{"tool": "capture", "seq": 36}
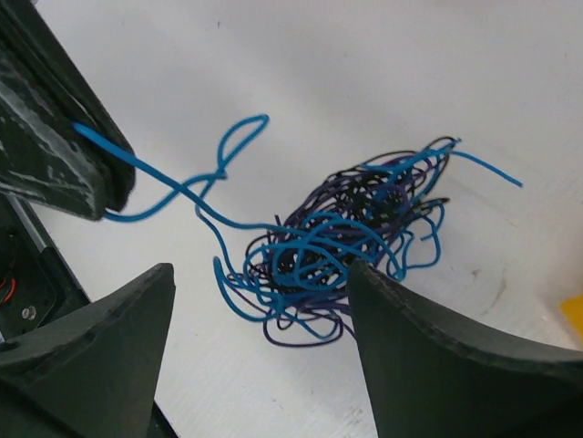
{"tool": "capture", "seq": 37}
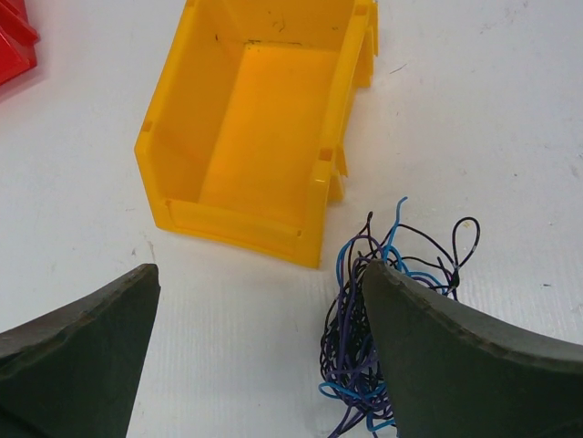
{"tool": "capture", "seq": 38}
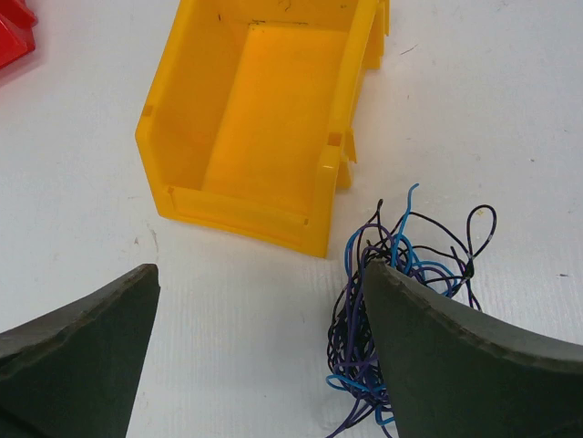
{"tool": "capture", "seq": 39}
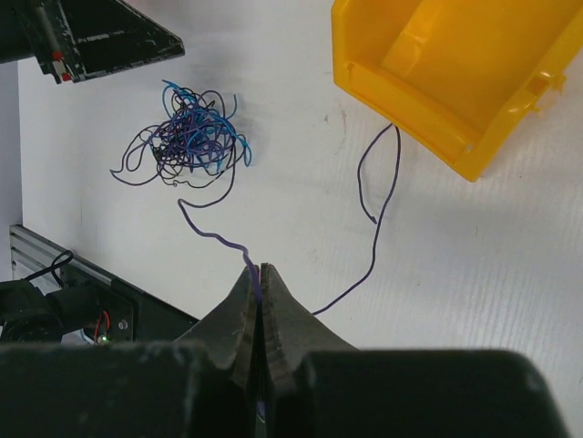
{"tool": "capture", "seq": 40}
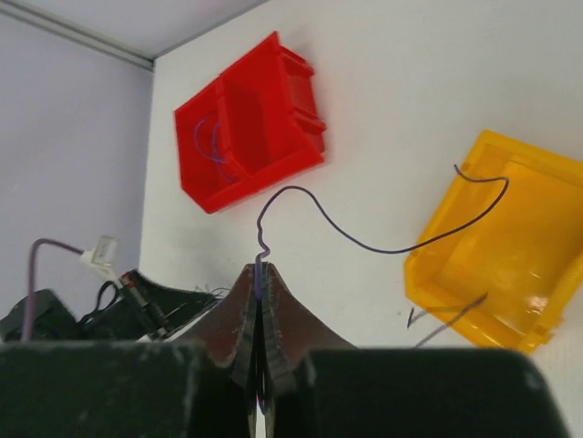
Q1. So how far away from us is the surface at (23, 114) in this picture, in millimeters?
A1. 716 mm

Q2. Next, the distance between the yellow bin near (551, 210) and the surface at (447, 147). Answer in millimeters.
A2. 118 mm

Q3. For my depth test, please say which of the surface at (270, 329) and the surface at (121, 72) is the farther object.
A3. the surface at (121, 72)

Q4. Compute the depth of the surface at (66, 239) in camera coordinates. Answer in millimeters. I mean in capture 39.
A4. 599 mm

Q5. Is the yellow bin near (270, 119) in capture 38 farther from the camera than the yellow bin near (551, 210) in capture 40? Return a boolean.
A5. false

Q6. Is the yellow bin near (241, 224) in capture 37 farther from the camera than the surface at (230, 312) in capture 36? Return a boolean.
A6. false

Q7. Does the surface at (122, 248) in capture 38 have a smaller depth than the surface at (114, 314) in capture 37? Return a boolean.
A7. false

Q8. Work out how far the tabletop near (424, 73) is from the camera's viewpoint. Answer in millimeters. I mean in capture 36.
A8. 285 mm

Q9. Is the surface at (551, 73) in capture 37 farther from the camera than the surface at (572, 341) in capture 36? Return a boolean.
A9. true

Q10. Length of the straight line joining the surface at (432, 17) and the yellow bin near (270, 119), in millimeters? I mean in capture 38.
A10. 136 mm

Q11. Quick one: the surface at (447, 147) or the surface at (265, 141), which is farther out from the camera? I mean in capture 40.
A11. the surface at (265, 141)

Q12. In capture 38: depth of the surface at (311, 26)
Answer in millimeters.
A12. 304 mm

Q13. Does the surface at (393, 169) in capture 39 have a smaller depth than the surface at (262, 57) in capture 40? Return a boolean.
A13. true

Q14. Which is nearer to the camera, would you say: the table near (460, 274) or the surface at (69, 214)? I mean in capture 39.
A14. the table near (460, 274)

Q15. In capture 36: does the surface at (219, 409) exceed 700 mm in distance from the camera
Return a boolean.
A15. false

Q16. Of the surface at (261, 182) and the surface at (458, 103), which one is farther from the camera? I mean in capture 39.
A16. the surface at (261, 182)

